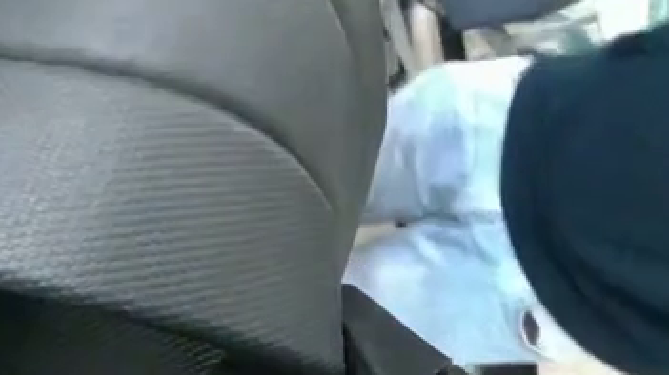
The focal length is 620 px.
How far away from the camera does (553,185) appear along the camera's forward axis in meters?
0.639

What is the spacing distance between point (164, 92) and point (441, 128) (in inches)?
28.52

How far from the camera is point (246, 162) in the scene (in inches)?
3.09

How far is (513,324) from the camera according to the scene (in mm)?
692

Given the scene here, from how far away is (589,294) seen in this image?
2.025ft

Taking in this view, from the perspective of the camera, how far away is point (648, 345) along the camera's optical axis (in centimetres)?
58.9

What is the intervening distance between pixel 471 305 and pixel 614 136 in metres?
0.243

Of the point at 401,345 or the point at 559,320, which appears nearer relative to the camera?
the point at 401,345

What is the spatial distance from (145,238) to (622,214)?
595mm

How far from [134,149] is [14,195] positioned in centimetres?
1.4

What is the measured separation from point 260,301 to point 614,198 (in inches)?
22.99

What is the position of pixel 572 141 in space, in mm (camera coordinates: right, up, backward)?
(230, 44, -630)

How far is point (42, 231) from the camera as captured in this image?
0.061 meters

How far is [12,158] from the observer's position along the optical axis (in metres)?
0.064

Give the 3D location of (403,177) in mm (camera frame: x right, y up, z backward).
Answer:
(87, 12, -825)

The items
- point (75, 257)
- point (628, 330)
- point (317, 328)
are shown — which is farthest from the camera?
point (628, 330)

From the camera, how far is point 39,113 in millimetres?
67

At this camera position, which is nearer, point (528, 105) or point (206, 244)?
point (206, 244)

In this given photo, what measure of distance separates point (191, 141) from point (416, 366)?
3.8cm

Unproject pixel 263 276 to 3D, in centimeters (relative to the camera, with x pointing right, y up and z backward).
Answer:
(-0.9, -1.1, -7.5)

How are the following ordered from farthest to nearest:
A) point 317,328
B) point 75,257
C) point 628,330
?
1. point 628,330
2. point 317,328
3. point 75,257

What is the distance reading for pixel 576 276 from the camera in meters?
0.623
